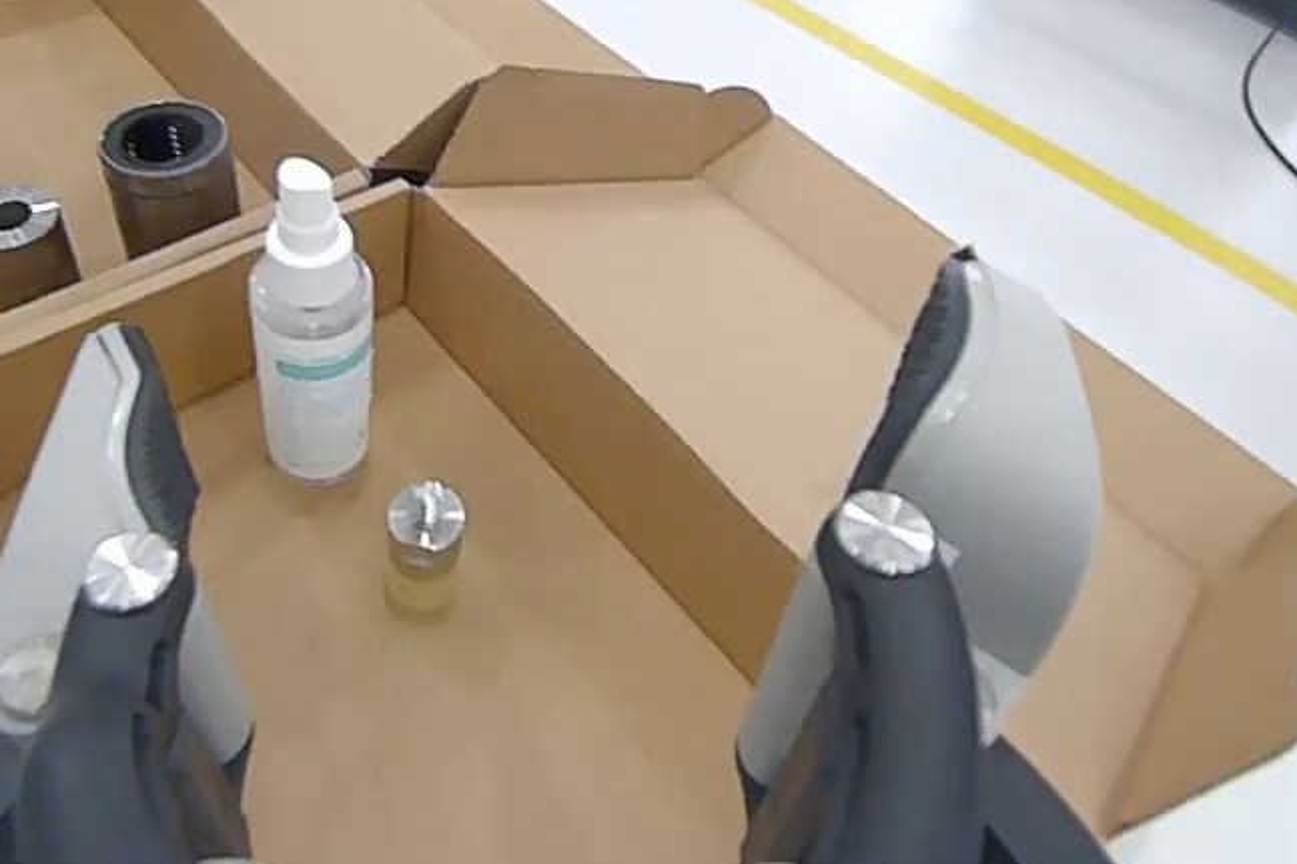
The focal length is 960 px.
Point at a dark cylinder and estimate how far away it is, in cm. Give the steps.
Position in the image: (173, 179)
Opposite edges: (109, 188), (233, 155)
Span in the image = sqrt((233 - 109)**2 + (188 - 155)**2) = 128 px
Physical span ~ 5.0 cm
Distance from the camera = focal length * physical span / span in the image = 960 * 5.0 / 128 = 37.5 cm
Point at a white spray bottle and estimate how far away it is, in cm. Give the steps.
Position in the image: (315, 353)
Opposite edges: (251, 321), (373, 321)
Span in the image = 373 - 251 = 122 px
Physical span ~ 3.9 cm
Distance from the camera = focal length * physical span / span in the image = 960 * 3.9 / 122 = 30.7 cm
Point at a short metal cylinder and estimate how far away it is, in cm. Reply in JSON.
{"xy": [15, 245], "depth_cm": 37.0}
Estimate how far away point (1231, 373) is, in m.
1.435
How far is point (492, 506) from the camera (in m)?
0.378
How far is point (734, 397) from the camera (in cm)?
36.1
